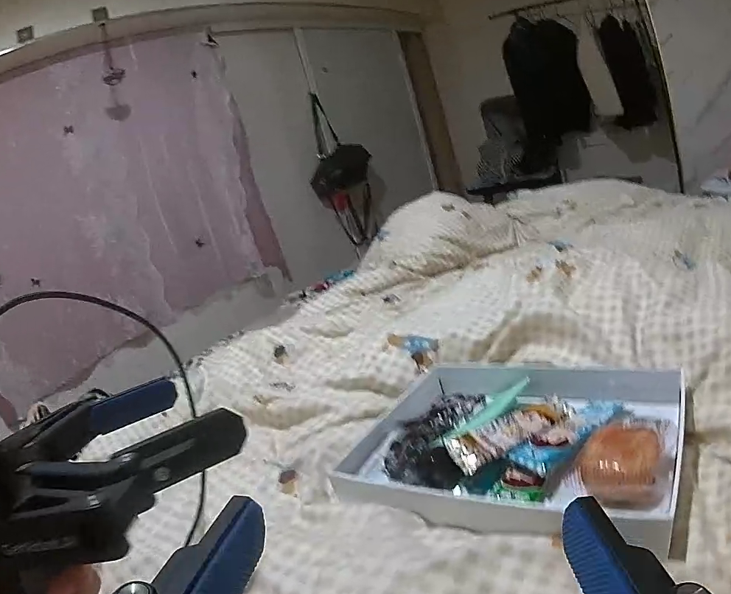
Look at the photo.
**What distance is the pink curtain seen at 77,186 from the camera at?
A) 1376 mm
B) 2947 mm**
A

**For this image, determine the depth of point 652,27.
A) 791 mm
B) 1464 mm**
B

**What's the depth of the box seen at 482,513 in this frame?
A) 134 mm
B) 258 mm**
B

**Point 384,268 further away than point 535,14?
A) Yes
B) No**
B

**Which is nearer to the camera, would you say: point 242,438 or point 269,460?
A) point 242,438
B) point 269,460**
A

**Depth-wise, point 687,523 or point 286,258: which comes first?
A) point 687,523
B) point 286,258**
A

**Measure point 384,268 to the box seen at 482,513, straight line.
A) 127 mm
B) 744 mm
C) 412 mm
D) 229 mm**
B

